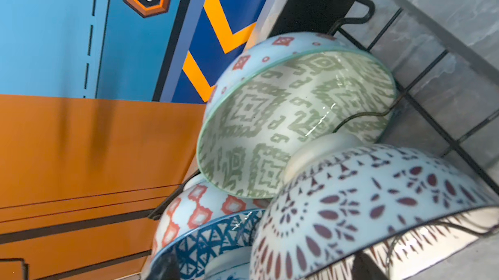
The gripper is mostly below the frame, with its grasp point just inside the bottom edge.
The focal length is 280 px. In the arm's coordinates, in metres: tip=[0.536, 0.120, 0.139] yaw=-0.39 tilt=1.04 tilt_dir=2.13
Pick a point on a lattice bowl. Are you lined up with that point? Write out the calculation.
Lattice bowl: at (371, 212)
Spot straight below the gripper: (270, 265)
Gap right in the picture ≈ 0.028 m
Gap up in the picture ≈ 0.020 m
Picture right, in the arm's axes = (cos(yaw), sin(yaw)) = (cos(-0.39), sin(-0.39)) = (0.925, -0.380)
Picture up, in the arm's axes = (-sin(yaw), cos(yaw)) = (0.380, 0.925)
Move = gap right × picture right + gap up × picture up = 0.028 × (0.925, -0.380) + 0.020 × (0.380, 0.925) = (0.034, 0.008) m
Target = tip + move = (0.536, 0.120) + (0.034, 0.008) = (0.570, 0.128) m
Length of the move = √(0.034² + 0.008²) = 0.035 m
Lined up (within 0.02 m)? 0.035 ≥ 0.02, so no
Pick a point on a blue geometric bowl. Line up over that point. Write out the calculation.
Blue geometric bowl: at (209, 242)
Spot straight below the gripper: (270, 265)
Gap right in the picture ≈ -0.104 m
Gap up in the picture ≈ -0.030 m (measured parallel to the ground, though from here the point appears above the landing spot)
Picture right, in the arm's axes = (cos(yaw), sin(yaw)) = (cos(-0.39), sin(-0.39)) = (0.925, -0.380)
Picture up, in the arm's axes = (-sin(yaw), cos(yaw)) = (0.380, 0.925)
Move = gap right × picture right + gap up × picture up = -0.104 × (0.925, -0.380) + (-0.030) × (0.380, 0.925) = (-0.108, 0.012) m
Target = tip + move = (0.536, 0.120) + (-0.108, 0.012) = (0.428, 0.132) m
Length of the move = √((-0.108)² + 0.012²) = 0.109 m
Already lined up (within 0.02 m)? 0.109 ≥ 0.02, so no
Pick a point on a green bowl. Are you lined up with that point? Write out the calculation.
Green bowl: at (290, 119)
Spot straight below the gripper: (270, 265)
Gap right in the picture ≈ -0.080 m (measured parallel to the ground, though from here the point appears right of the landing spot)
Gap up in the picture ≈ 0.052 m
Picture right, in the arm's axes = (cos(yaw), sin(yaw)) = (cos(-0.39), sin(-0.39)) = (0.925, -0.380)
Picture up, in the arm's axes = (-sin(yaw), cos(yaw)) = (0.380, 0.925)
Move = gap right × picture right + gap up × picture up = -0.080 × (0.925, -0.380) + 0.052 × (0.380, 0.925) = (-0.054, 0.079) m
Target = tip + move = (0.536, 0.120) + (-0.054, 0.079) = (0.482, 0.199) m
Length of the move = √((-0.054)² + 0.079²) = 0.096 m
Lined up (within 0.02 m)? 0.096 ≥ 0.02, so no
